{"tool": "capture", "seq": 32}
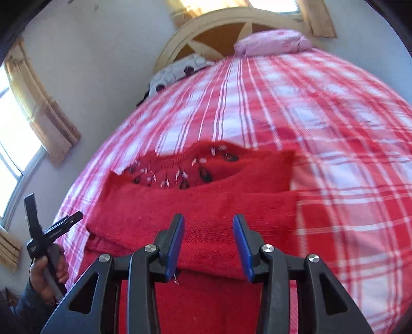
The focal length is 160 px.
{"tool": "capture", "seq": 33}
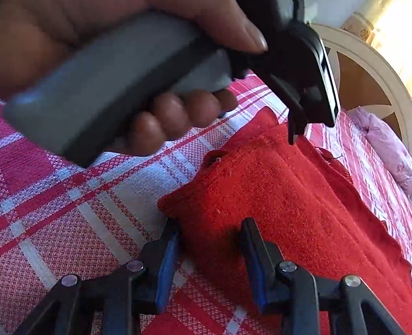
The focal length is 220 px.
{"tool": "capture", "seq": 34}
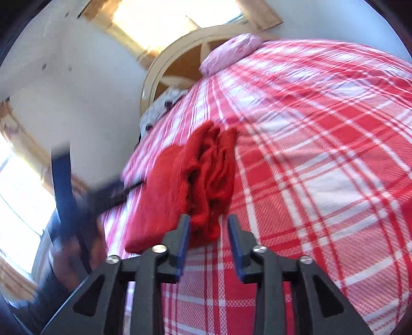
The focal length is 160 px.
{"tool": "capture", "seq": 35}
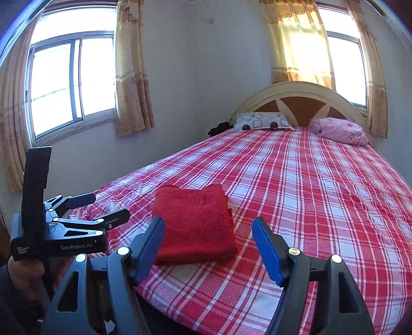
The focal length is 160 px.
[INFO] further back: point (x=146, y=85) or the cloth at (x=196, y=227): point (x=146, y=85)
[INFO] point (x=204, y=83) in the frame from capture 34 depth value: 1.03 meters
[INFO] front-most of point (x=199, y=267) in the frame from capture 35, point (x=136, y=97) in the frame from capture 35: point (x=199, y=267) in the frame from capture 35
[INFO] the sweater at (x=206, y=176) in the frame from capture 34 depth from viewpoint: 0.18 meters
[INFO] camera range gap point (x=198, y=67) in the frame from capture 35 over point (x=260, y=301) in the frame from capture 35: 1.78 meters
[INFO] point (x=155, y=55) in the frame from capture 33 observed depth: 0.07 meters
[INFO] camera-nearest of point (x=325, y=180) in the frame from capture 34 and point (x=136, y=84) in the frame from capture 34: point (x=325, y=180) in the frame from capture 34
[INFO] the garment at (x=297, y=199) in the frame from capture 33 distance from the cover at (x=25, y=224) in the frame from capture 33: 0.18 meters
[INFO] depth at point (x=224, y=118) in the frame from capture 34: 0.38 meters
